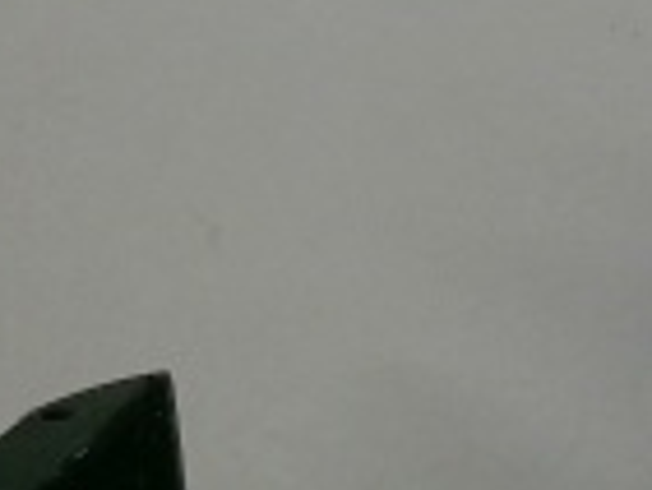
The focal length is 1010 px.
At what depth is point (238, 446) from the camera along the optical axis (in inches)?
6.27

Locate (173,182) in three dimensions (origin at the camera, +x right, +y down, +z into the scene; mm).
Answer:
(-27, -11, 201)

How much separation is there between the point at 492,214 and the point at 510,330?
0.98 inches

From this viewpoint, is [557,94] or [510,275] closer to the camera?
[510,275]

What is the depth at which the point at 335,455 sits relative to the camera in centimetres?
15.3

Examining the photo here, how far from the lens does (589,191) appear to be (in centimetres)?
17.2

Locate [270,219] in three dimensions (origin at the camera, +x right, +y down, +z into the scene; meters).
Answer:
(-0.009, -0.004, 0.188)

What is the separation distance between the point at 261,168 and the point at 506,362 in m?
0.066

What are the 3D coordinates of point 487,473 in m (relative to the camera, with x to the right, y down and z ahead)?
(0.024, 0.033, 0.144)

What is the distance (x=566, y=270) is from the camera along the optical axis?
0.162 m

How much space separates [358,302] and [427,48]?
63 mm

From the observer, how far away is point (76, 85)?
22.7 cm

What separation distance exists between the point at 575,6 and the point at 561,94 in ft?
0.086

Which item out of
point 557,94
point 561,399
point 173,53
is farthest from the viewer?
point 173,53

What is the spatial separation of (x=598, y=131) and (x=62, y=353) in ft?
0.330

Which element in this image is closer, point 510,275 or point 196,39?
point 510,275

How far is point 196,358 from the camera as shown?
0.173m

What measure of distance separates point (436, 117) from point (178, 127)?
52 millimetres

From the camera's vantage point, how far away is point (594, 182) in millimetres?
172

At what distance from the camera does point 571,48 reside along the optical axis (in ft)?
0.643

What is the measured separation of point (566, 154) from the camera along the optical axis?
0.585 ft

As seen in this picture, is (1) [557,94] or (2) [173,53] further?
(2) [173,53]

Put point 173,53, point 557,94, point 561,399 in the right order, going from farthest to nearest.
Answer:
point 173,53 > point 557,94 > point 561,399
